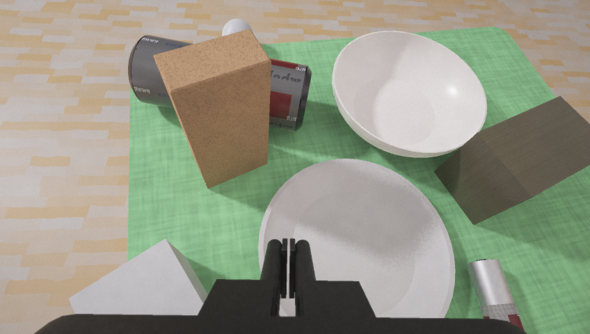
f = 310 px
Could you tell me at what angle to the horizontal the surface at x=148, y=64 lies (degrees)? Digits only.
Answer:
31
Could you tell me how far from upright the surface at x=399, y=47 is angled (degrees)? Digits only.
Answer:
29
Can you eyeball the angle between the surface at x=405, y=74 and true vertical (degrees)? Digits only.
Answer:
55
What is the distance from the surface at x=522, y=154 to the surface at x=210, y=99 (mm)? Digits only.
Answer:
202
